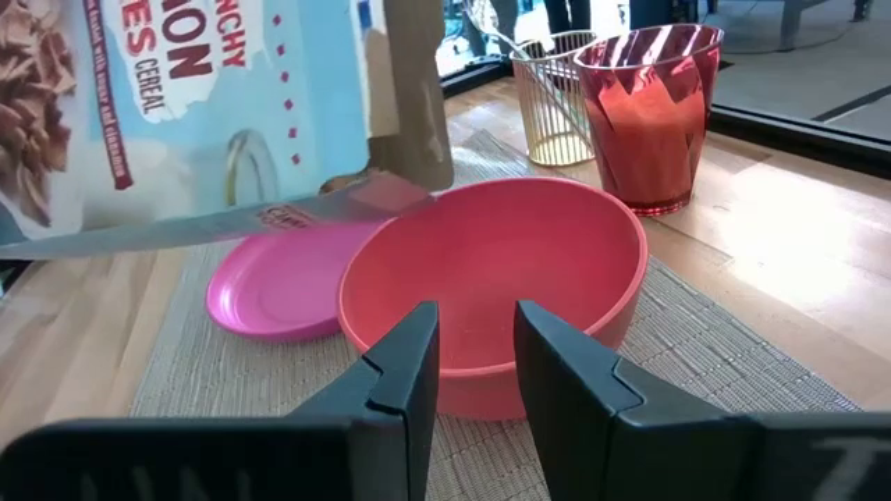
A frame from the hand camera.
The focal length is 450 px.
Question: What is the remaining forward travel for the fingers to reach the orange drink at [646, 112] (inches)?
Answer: The orange drink at [646, 112] is 8.0 in ahead.

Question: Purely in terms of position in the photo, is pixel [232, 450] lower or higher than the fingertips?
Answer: Pixel [232, 450] is lower in the photo.

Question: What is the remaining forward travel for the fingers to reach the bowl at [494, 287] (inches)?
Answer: The bowl at [494, 287] is 6.7 in ahead.

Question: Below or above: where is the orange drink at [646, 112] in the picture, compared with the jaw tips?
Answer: In the picture, the orange drink at [646, 112] is above the jaw tips.

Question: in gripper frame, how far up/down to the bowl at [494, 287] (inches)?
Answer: It's 2.7 in down.

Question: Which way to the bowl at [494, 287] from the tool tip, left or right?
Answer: Going by the photo, right.

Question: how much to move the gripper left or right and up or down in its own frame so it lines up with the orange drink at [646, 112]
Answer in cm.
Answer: Move 11.7 cm right and 3.9 cm up.

